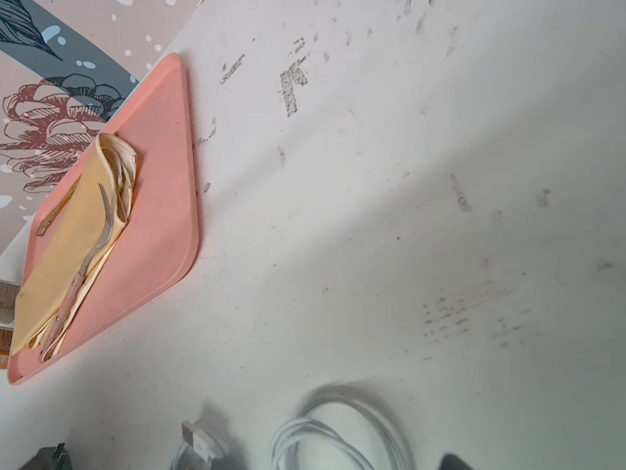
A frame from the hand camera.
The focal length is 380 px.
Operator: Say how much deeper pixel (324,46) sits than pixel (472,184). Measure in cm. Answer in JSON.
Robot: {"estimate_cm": 9.3}
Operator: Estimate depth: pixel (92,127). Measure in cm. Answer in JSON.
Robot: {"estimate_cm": 56.2}
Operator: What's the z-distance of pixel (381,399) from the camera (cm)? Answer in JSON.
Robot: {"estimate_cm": 19.4}
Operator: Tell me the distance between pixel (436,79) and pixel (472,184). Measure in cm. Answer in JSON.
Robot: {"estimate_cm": 6.6}
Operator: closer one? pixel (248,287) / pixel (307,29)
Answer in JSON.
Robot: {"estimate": "pixel (248,287)"}
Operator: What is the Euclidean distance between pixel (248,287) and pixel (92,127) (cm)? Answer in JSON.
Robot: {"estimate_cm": 46.8}
